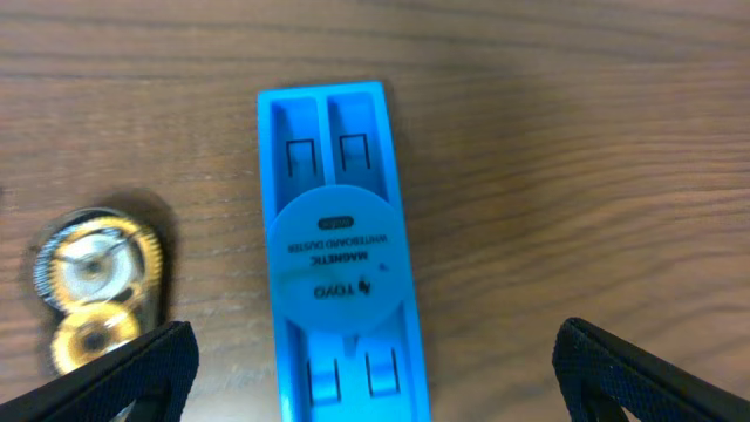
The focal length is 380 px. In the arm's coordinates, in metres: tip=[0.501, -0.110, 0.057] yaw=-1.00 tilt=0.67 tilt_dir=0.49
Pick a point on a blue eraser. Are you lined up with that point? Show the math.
Blue eraser: pixel (340, 253)
Spot straight below the gripper: (364, 335)
Gap right in the image ≈ -0.009 m
Gap up in the image ≈ 0.027 m
Image right, in the arm's axes = (cos(yaw), sin(yaw)) = (cos(-1.00), sin(-1.00)) = (0.540, -0.841)
Image up, in the arm's axes = (-sin(yaw), cos(yaw)) = (0.841, 0.540)
Move = gap right * image right + gap up * image up = -0.009 * (0.540, -0.841) + 0.027 * (0.841, 0.540) = (0.018, 0.022) m
Goal = tip + move = (0.501, -0.110) + (0.018, 0.022) = (0.519, -0.088) m
Distance to move = sqrt(0.018^2 + 0.022^2) = 0.028 m
Lined up (within 0.02 m)? 0.028 >= 0.02, so no
